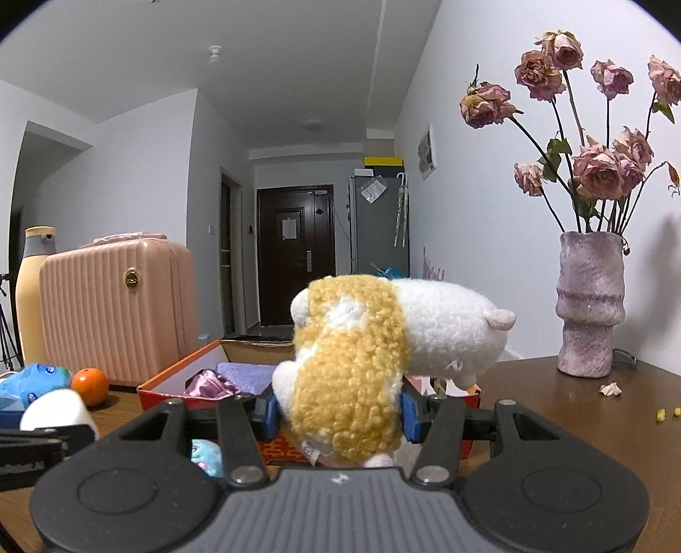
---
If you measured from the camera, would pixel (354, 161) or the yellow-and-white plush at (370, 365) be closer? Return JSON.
{"answer": "yellow-and-white plush at (370, 365)"}
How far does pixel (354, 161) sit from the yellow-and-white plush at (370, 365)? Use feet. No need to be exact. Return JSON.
{"answer_ft": 16}
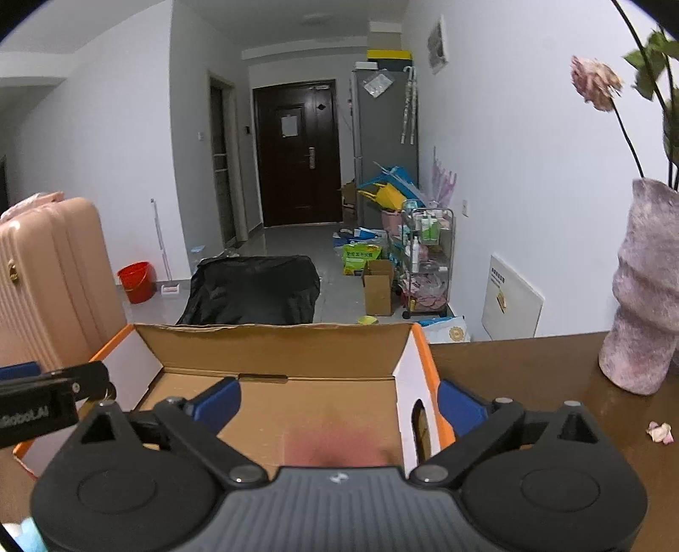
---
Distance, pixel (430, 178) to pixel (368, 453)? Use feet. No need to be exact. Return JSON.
{"answer_ft": 7}
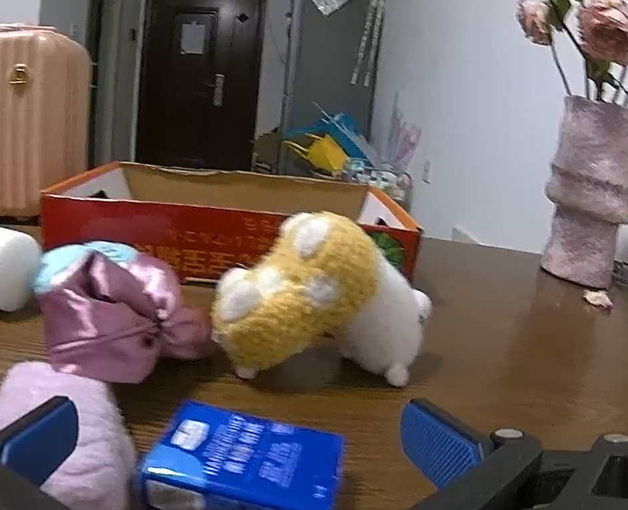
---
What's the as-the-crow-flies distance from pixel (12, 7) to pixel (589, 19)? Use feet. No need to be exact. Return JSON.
{"answer_ft": 9}
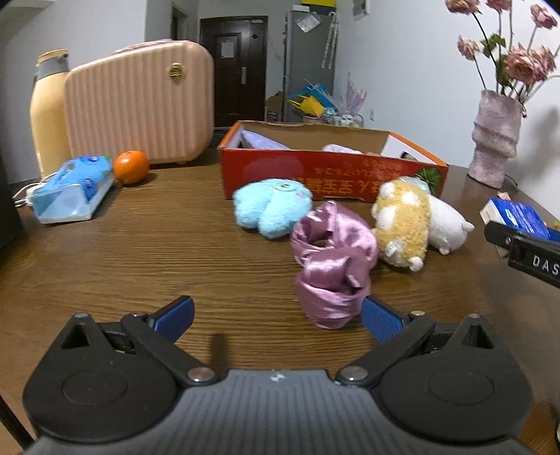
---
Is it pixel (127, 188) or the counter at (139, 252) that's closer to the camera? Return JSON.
{"answer": "counter at (139, 252)"}
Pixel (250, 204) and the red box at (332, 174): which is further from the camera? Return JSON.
{"answer": "red box at (332, 174)"}
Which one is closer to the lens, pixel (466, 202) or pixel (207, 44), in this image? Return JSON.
{"answer": "pixel (466, 202)"}
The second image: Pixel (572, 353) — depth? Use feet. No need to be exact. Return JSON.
{"answer_ft": 1}
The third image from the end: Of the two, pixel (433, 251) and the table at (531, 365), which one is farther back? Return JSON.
{"answer": "pixel (433, 251)"}
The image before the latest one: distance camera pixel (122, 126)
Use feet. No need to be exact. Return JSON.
{"answer_ft": 14}
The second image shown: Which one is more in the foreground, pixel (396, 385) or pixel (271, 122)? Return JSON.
{"answer": "pixel (396, 385)"}
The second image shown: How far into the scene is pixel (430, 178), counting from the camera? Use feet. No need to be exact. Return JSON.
{"answer_ft": 7}
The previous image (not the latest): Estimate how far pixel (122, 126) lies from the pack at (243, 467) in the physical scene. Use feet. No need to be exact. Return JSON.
{"answer_ft": 15}
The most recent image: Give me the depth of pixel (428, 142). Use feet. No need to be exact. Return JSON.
{"answer_ft": 4}
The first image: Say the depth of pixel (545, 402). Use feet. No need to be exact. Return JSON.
{"answer_ft": 1}
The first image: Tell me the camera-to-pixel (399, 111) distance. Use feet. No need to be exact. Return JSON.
{"answer_ft": 9}
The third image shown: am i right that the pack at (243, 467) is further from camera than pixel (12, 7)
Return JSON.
{"answer": false}
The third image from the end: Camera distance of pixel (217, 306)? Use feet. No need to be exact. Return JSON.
{"answer_ft": 4}
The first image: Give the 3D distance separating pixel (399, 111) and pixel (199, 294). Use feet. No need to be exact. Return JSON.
{"answer_ft": 9}
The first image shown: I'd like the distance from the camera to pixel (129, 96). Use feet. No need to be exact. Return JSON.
{"answer_ft": 7}
